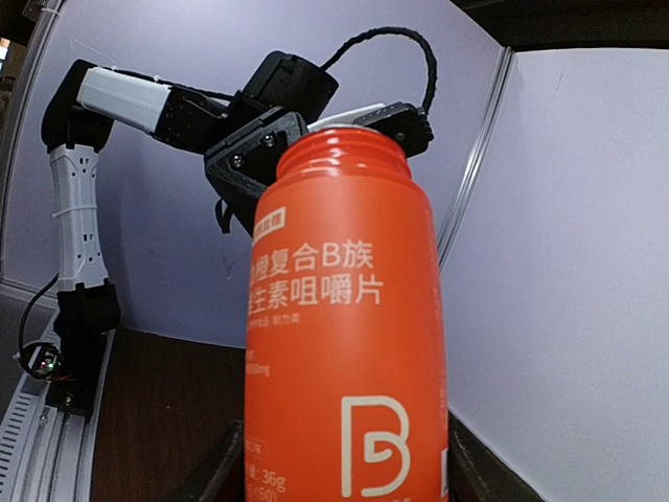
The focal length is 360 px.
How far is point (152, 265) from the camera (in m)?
0.639
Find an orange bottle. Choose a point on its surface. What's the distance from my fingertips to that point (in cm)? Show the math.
Where the fingertips would meet: pixel (345, 438), depth ≈ 9.2 cm
Orange bottle: pixel (347, 407), depth ≈ 6.4 cm
Forward = object depth - fingertip depth = 6.4 - 9.2 = -2.8 cm
Right of the fingertips ≈ 0.0 cm
Down from the fingertips ≈ -2.4 cm
Total distance = sqrt(forward^2 + right^2 + down^2) = sqrt((-2.8)^2 + 0.0^2 + (-2.4)^2) = 3.7 cm
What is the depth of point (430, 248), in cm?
8.7
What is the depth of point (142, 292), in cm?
64.4
